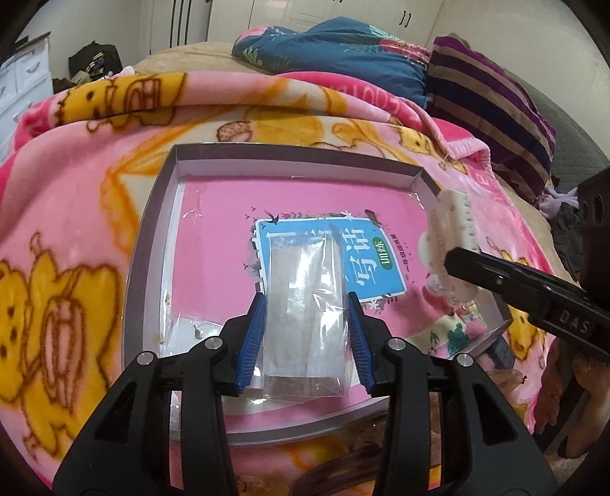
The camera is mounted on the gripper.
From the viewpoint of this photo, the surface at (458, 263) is 12.2 centimeters away.
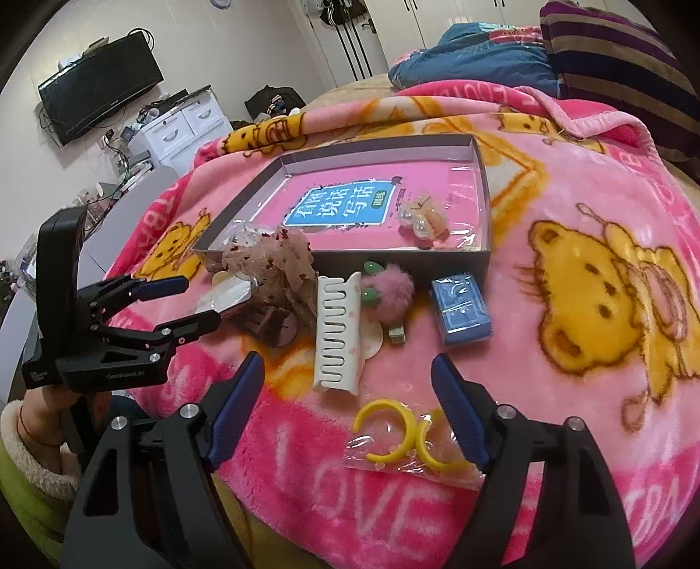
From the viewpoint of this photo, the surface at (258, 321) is 20.6 centimeters away.
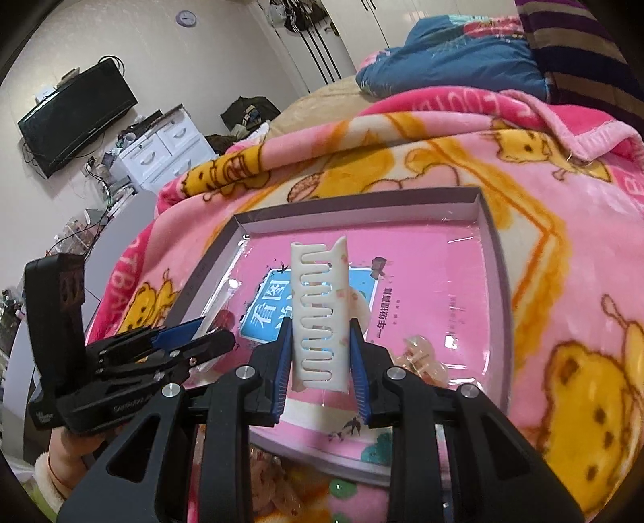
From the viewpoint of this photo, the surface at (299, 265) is 11.1 centimeters away.
